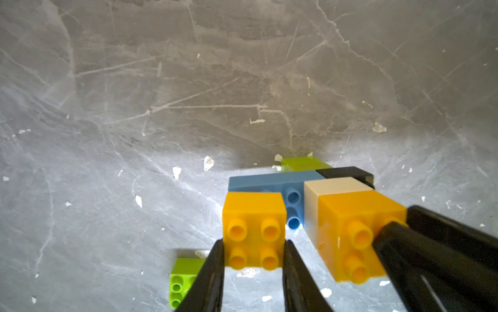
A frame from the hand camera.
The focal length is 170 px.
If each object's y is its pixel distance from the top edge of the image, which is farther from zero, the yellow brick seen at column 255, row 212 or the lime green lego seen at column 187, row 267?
the lime green lego
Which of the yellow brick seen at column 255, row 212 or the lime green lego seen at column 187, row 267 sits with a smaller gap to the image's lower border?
the lime green lego
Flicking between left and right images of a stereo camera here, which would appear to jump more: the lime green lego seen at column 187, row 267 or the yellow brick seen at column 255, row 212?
the yellow brick
